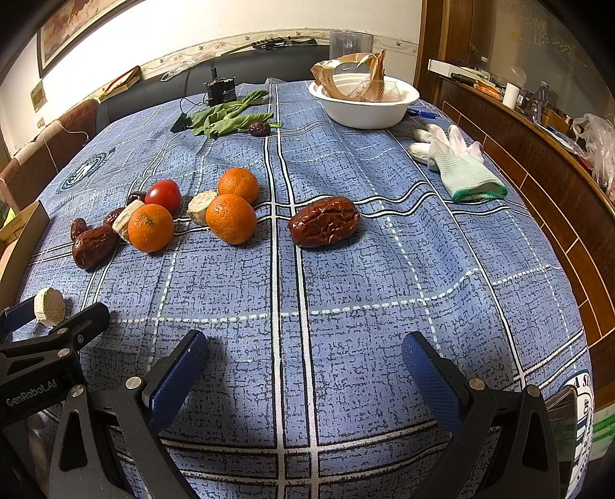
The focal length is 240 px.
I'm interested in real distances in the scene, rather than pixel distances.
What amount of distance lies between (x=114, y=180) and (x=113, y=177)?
0.02 m

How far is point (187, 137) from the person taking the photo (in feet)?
0.90

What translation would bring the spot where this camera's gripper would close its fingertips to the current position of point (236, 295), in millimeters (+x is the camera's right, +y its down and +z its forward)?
(-40, -19, 1)

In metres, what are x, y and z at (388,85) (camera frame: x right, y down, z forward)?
(0.109, -0.231, 0.223)

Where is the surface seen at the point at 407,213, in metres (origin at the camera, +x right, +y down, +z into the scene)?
(0.082, -0.040, 0.170)

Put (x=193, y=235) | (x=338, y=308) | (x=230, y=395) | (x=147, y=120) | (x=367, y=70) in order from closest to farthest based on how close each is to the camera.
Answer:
(x=230, y=395), (x=338, y=308), (x=193, y=235), (x=367, y=70), (x=147, y=120)

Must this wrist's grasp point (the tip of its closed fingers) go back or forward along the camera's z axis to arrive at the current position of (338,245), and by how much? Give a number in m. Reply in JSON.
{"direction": "forward", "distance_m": 0.023}

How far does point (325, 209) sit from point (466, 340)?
11.1 cm

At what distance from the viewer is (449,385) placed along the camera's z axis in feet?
0.20

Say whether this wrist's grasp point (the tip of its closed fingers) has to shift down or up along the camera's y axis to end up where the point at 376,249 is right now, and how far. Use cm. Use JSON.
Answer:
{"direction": "up", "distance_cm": 4.6}

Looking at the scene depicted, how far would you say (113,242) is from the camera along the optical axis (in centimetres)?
14.9

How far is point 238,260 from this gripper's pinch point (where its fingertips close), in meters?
0.06

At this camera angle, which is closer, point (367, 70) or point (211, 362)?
point (211, 362)

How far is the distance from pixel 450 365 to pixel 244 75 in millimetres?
1362

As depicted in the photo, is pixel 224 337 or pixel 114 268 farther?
pixel 114 268

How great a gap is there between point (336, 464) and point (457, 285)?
0.12 metres

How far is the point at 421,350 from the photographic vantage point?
0.09 meters

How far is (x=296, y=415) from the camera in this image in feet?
0.30

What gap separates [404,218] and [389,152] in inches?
3.49

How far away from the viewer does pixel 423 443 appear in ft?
0.24

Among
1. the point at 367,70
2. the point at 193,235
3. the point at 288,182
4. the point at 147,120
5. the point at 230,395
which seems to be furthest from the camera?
the point at 147,120

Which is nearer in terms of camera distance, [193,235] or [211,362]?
[211,362]

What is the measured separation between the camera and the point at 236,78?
90.5 cm

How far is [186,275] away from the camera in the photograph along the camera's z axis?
0.455 feet

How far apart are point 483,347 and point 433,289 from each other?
5.0 cm

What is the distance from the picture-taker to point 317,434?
0.279ft

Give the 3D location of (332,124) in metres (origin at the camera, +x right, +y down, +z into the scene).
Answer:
(0.038, -0.186, 0.270)
